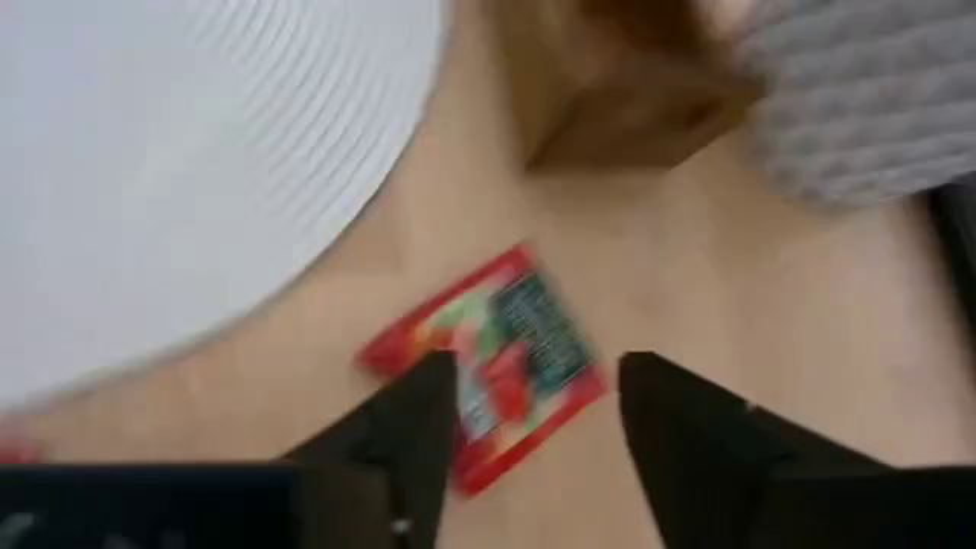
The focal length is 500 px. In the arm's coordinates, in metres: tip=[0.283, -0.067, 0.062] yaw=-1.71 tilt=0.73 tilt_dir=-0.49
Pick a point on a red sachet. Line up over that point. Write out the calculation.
Red sachet: at (496, 366)
Going straight down, the gripper lands at: (469, 387)
Gap right in the picture: about 0.010 m
Gap up in the picture: about 0.007 m
Picture right, in the arm's axes = (cos(yaw), sin(yaw)) = (cos(-1.71), sin(-1.71)) = (-0.139, -0.990)
Picture up, in the arm's axes = (-sin(yaw), cos(yaw)) = (0.990, -0.139)
Move = gap right * picture right + gap up * picture up = 0.010 * (-0.139, -0.990) + 0.007 * (0.990, -0.139) = (0.006, -0.011) m
Target = tip + move = (0.283, -0.067) + (0.006, -0.011) = (0.289, -0.078) m
Distance to move = sqrt(0.006^2 + (-0.011)^2) = 0.013 m
Already lined up (within 0.02 m)? 0.013 < 0.02, so yes
